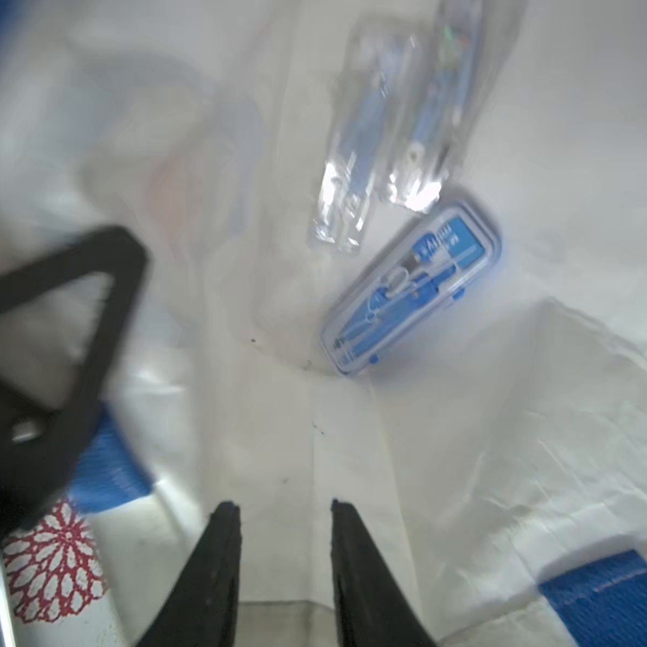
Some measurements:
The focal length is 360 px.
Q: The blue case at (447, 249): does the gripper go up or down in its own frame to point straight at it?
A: up
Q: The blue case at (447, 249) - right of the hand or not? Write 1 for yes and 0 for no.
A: 1
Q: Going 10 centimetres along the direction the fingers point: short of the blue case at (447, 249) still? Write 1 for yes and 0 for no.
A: 1
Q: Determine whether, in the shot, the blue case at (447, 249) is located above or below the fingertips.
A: above
